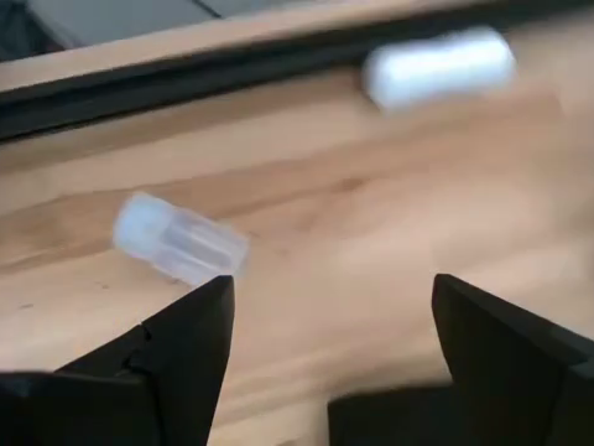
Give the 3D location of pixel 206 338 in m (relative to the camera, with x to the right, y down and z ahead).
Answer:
(-0.019, 0.024, 0.081)

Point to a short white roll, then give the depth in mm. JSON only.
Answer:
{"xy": [438, 65], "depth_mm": 217}

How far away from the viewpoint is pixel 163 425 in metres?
0.063

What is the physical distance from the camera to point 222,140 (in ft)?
0.739

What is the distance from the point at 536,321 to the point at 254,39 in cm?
19.2

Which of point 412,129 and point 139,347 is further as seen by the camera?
point 412,129

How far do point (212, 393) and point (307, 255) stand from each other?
0.149 m

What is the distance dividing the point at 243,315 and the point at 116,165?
0.108 metres

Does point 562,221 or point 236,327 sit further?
point 562,221

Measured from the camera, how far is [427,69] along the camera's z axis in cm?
21.6

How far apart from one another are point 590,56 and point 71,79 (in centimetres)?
30.9

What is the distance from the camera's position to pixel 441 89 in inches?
8.86

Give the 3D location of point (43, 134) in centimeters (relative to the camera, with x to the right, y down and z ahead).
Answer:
(-13.4, -4.7, 20.9)

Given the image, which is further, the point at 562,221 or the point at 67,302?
the point at 562,221

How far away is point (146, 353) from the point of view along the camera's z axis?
63 millimetres

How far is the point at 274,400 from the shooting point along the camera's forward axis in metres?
0.229

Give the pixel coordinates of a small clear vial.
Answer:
(180, 236)

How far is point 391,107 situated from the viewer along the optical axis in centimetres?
22.1

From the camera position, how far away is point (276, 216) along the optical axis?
0.754 feet
